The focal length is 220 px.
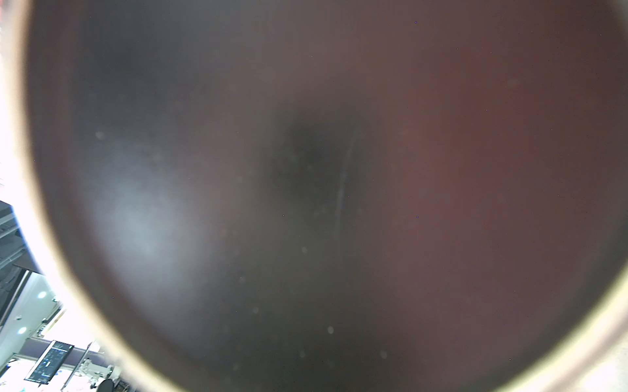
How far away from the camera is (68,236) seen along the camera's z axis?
0.140 feet

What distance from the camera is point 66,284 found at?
0.042 meters

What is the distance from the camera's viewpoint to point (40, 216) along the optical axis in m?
0.040

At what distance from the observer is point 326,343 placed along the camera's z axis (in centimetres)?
4.8
